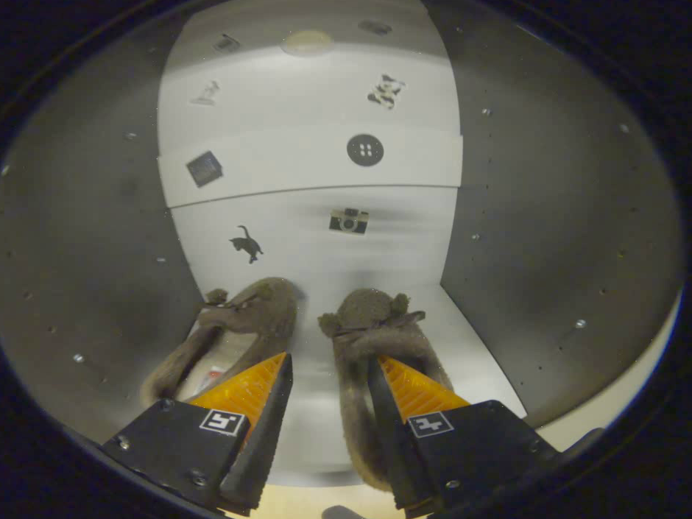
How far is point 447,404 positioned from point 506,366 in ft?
0.576

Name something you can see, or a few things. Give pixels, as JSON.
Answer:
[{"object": "shoe cabinet", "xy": [87, 238]}, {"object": "white back panel", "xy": [308, 216]}]

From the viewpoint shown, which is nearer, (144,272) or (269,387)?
(269,387)

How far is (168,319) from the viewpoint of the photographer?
21.0 centimetres

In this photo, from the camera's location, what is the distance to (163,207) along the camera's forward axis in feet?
0.721

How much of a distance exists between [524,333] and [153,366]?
37.5 cm

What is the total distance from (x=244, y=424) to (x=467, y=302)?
0.288m

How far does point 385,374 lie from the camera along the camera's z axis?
115 millimetres

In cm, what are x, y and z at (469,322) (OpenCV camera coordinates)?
(16.1, 9.2, 26.7)

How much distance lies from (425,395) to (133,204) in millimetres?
303

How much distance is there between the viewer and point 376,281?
0.325 m

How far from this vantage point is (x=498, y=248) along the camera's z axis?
212 mm

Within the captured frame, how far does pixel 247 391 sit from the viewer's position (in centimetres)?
9.2

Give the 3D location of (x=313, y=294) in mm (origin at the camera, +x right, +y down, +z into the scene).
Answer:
(-45, 55, 324)

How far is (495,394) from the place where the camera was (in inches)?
6.69

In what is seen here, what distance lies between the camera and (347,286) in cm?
32.4
